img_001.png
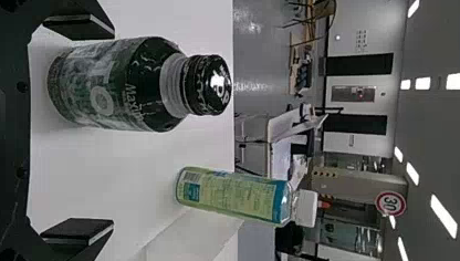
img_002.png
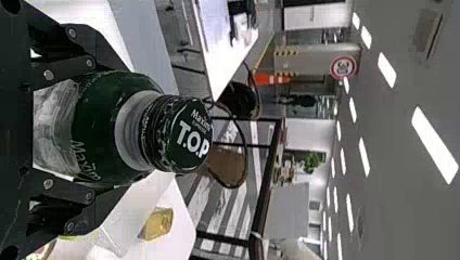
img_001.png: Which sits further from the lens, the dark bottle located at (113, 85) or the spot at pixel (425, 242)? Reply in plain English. The spot at pixel (425, 242), by depth.
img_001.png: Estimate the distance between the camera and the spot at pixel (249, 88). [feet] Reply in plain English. Roughly 9.4 feet from the viewpoint.
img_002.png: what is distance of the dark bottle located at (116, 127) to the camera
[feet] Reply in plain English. Roughly 0.4 feet from the viewpoint.
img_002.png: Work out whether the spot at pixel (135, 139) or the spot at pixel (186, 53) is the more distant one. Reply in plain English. It's the spot at pixel (186, 53).
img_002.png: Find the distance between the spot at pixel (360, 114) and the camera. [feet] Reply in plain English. The camera is 21.7 feet from the spot at pixel (360, 114).
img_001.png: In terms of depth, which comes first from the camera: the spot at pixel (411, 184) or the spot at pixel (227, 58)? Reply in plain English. That's the spot at pixel (227, 58).
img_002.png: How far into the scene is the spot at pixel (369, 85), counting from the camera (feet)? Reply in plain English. Looks like 19.5 feet.
